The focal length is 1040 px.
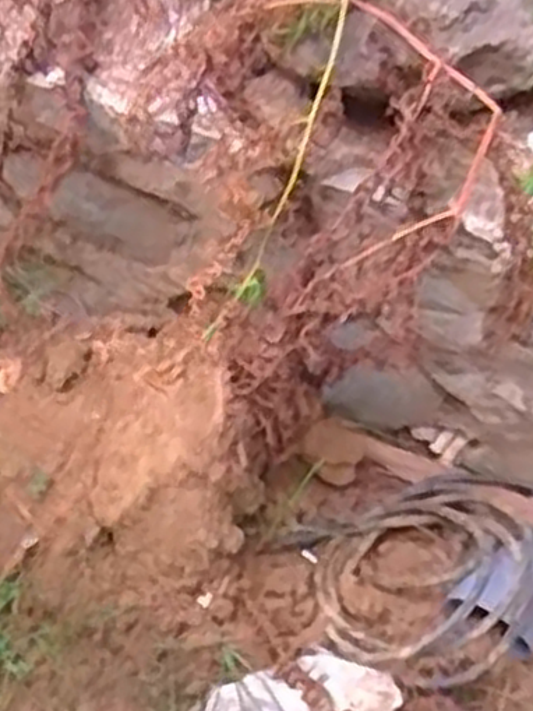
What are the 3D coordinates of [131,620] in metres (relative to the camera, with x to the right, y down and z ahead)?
(-0.167, 0.330, 1.276)

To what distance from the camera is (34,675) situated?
126.6cm

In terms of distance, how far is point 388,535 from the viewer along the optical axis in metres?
1.415

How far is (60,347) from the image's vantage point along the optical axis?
4.863 feet

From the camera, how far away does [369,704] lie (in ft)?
3.864

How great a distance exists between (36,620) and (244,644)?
262 millimetres

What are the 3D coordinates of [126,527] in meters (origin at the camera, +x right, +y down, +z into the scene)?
(-0.174, 0.213, 1.275)

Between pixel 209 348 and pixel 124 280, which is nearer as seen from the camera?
pixel 209 348

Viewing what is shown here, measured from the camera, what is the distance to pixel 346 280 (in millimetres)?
1017

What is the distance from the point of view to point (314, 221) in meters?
1.182

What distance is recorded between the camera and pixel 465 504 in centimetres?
138.4

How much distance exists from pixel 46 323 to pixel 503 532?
27.22 inches

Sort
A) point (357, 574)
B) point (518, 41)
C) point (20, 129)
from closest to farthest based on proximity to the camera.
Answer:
point (518, 41), point (20, 129), point (357, 574)

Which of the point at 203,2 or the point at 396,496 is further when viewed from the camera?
the point at 396,496

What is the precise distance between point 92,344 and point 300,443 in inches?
13.18

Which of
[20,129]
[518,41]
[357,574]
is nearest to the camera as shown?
[518,41]

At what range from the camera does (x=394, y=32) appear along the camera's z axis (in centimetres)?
103.2

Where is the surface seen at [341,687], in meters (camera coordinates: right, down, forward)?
(0.085, 0.379, 1.187)

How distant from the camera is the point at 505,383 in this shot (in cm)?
130.2

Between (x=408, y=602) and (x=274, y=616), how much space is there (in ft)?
0.589

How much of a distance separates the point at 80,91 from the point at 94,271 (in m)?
0.326

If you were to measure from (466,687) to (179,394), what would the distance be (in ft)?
1.598
